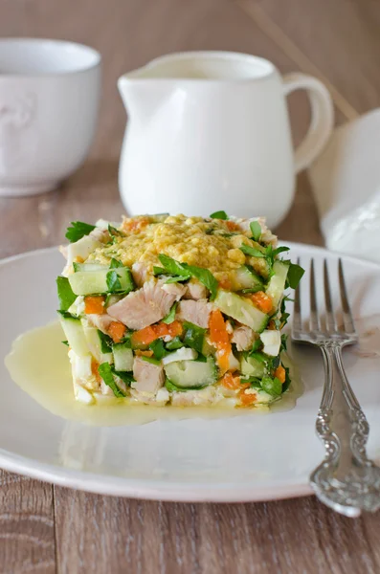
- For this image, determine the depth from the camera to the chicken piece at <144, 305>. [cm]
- roughly 48.0 cm
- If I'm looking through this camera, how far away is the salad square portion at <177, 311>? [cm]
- roughly 48.4 cm
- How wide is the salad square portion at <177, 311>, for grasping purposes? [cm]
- roughly 9.0 cm
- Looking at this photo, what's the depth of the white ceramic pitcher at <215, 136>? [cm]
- roughly 62.0 cm
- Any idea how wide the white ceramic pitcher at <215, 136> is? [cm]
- roughly 10.5 cm
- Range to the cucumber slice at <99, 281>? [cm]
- roughly 48.2 cm
